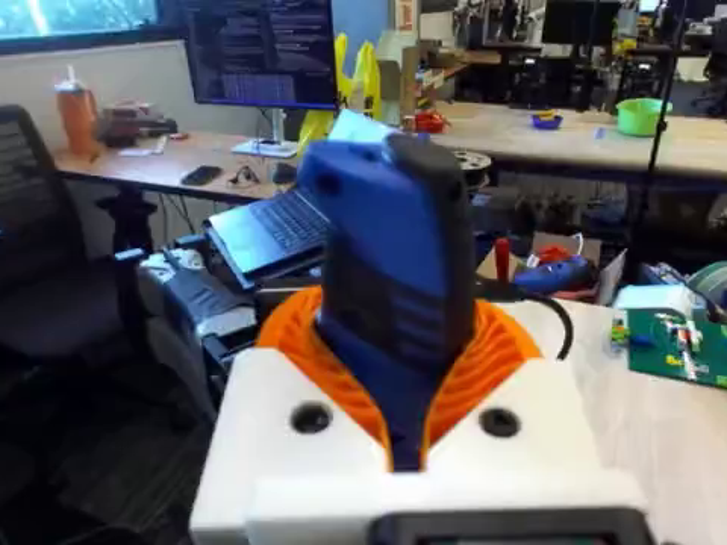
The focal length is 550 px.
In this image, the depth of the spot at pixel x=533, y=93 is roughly 2.71 m.
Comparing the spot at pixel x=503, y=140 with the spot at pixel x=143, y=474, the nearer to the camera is the spot at pixel x=143, y=474.
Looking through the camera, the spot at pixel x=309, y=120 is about 1.92 m away.
